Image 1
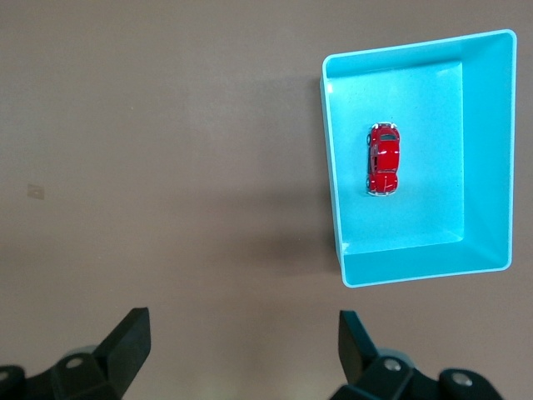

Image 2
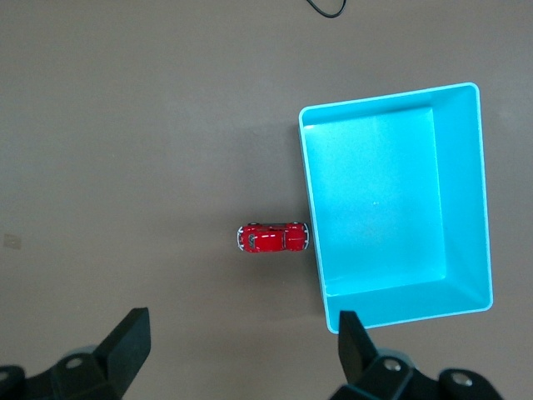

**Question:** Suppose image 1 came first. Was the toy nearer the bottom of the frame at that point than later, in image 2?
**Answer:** no

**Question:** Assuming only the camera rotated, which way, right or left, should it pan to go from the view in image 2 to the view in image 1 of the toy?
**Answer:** left

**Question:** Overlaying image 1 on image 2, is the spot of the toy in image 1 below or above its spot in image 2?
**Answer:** above

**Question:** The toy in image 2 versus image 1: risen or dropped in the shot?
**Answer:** dropped

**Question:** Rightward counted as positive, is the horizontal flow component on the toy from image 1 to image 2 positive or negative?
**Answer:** negative

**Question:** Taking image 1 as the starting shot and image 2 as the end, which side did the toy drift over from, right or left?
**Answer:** right

